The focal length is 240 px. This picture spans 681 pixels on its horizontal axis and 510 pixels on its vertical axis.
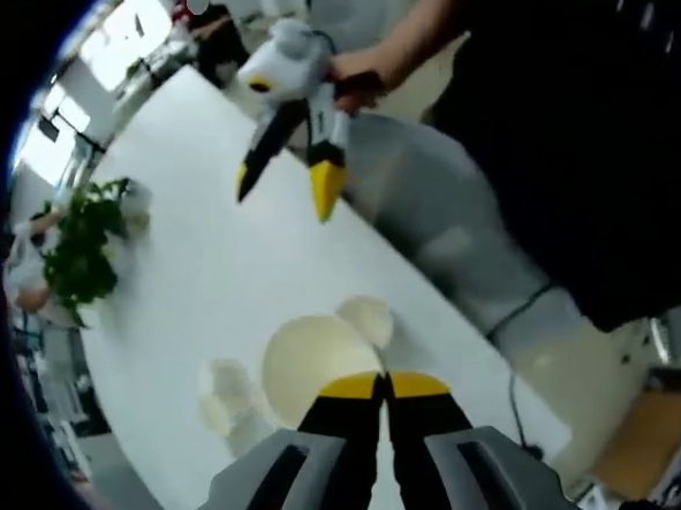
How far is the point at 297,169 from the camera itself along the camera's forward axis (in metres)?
0.475

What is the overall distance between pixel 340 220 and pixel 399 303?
17.2 centimetres

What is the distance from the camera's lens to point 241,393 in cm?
36.6

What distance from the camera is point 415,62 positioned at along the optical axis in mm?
206

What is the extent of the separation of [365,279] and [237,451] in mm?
377

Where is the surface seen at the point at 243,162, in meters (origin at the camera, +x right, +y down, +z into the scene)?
(-0.123, -0.113, 0.273)

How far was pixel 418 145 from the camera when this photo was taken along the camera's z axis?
29.6cm

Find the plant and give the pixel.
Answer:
(81, 249)

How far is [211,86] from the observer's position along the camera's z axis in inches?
28.32

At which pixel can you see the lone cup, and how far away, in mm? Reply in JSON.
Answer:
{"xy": [367, 317], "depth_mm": 280}

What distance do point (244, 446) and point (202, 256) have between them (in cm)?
38.1

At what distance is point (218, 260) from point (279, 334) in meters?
0.388

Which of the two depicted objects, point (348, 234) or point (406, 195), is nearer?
point (406, 195)

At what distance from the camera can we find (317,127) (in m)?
0.196

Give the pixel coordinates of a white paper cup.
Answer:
(317,363)

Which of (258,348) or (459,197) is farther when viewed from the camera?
(258,348)

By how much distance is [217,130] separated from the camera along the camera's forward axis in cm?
59.2

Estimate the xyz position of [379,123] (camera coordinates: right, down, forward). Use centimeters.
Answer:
(4.9, -18.5, 30.7)

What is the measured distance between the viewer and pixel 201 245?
47.8 centimetres

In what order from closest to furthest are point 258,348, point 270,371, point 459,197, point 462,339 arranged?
point 270,371 < point 459,197 < point 462,339 < point 258,348
